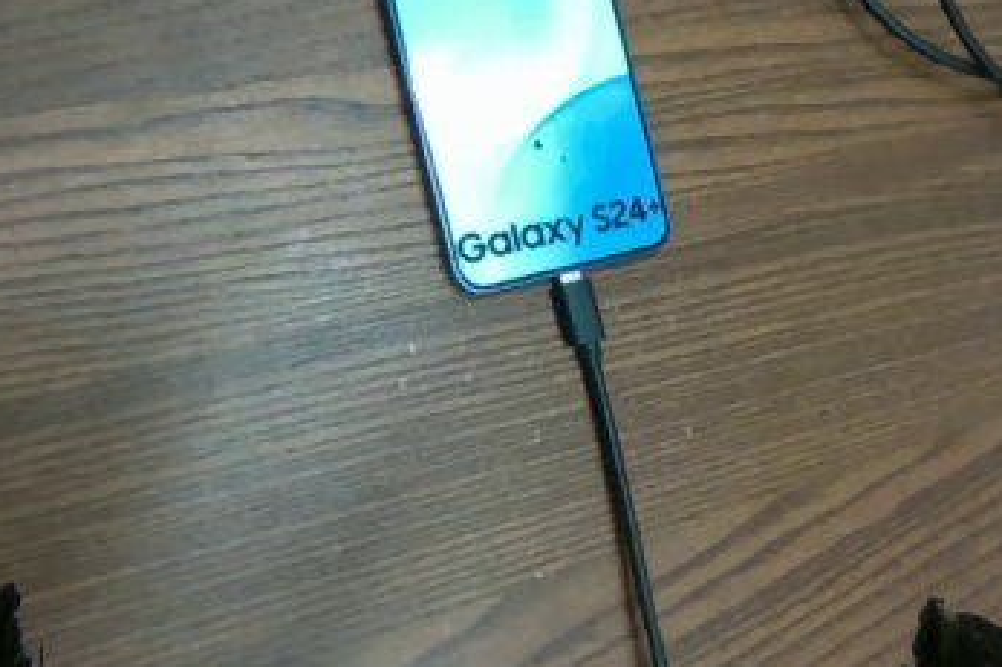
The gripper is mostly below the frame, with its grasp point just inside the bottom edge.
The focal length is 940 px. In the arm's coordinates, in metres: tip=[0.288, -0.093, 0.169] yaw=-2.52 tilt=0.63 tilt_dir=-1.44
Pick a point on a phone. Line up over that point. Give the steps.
Phone: at (506, 24)
Going straight down, the gripper lands at: (263, 493)
Error right in the picture ≈ 0.067 m
Error up in the picture ≈ 0.144 m
Picture right, in the arm's axes = (cos(yaw), sin(yaw)) = (cos(-2.52), sin(-2.52)) = (-0.813, -0.582)
Picture up, in the arm's axes = (-sin(yaw), cos(yaw)) = (0.582, -0.813)
Move = error right × picture right + error up × picture up = 0.067 × (-0.813, -0.582) + 0.144 × (0.582, -0.813) = (0.029, -0.156) m
New position = tip + move = (0.288, -0.093) + (0.029, -0.156) = (0.317, -0.249) m
Length of the move = √(0.029² + (-0.156)²) = 0.159 m
Lined up already (within 0.02 m)? 0.159 ≥ 0.02, so no
